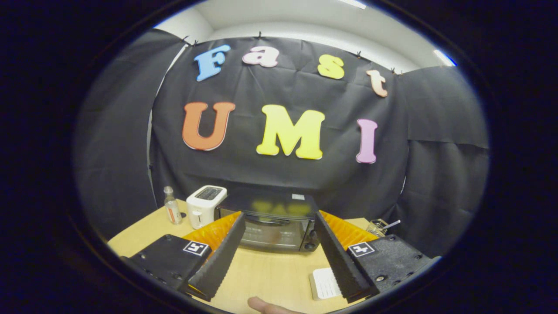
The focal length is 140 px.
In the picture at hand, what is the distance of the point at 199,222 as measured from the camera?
1.323ft

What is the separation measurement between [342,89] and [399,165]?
0.740m

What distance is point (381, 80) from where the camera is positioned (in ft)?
2.394

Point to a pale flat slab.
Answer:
[324, 283]

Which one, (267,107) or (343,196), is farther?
(343,196)

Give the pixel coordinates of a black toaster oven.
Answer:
(273,226)

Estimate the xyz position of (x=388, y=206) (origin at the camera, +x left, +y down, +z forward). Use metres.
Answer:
(-0.807, 0.380, 0.813)

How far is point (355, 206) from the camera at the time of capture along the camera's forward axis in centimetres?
77.5

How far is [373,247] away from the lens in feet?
0.198

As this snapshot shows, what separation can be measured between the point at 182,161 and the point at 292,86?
2.541 feet

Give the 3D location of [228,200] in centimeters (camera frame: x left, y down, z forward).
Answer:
(17.4, 13.7, 42.0)

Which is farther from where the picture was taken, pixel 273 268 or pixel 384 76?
pixel 384 76

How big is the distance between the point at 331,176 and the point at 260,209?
0.470 meters

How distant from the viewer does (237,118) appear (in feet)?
2.204

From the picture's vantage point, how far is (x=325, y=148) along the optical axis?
72.7cm

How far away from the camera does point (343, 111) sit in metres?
0.724

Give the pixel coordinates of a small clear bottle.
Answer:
(172, 211)

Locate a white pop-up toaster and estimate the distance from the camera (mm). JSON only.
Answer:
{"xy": [204, 205], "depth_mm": 412}

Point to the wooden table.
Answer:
(270, 273)

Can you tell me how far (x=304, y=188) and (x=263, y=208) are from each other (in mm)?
362

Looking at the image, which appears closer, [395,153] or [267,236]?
[267,236]

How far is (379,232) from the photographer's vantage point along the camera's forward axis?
1.485ft
